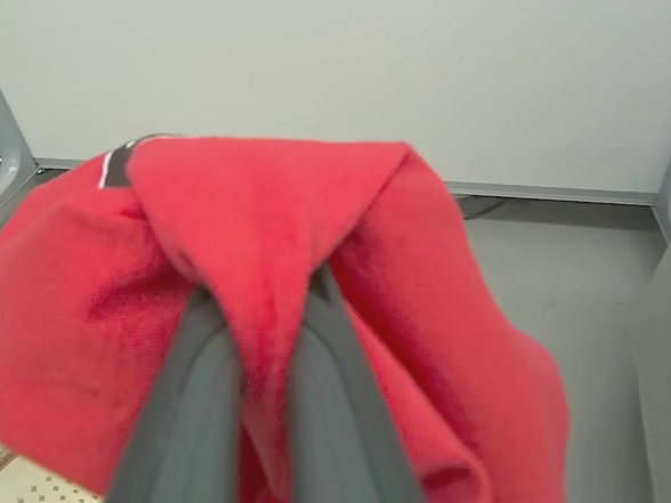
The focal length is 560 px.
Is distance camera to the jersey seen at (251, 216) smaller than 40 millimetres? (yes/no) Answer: no
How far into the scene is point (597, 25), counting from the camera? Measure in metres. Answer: 0.579 metres
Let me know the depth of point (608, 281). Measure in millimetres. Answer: 729 millimetres
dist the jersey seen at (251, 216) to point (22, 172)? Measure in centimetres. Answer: 94.0 centimetres
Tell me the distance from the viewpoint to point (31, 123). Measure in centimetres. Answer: 81.6 centimetres
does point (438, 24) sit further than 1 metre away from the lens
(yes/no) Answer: no
